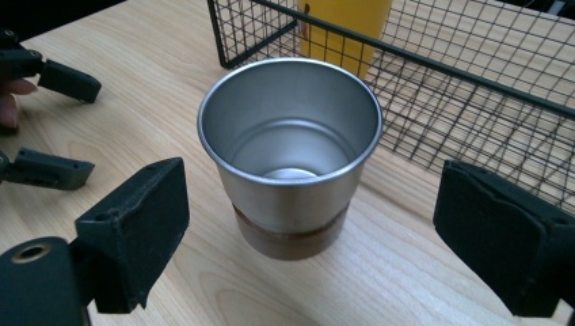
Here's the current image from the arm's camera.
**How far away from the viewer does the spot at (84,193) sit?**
202 millimetres from the camera.

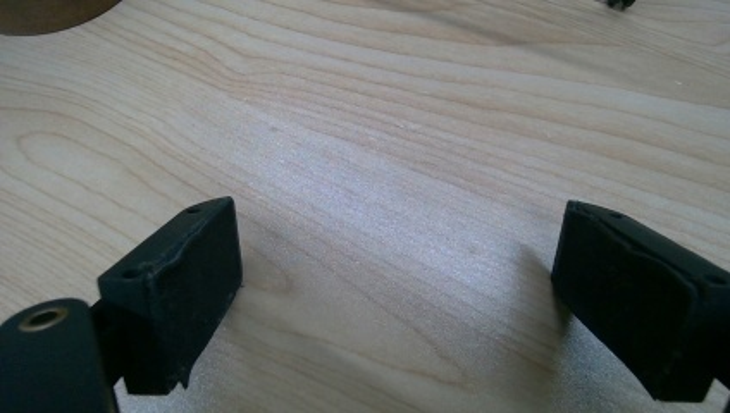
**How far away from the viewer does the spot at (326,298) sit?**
98 millimetres from the camera.

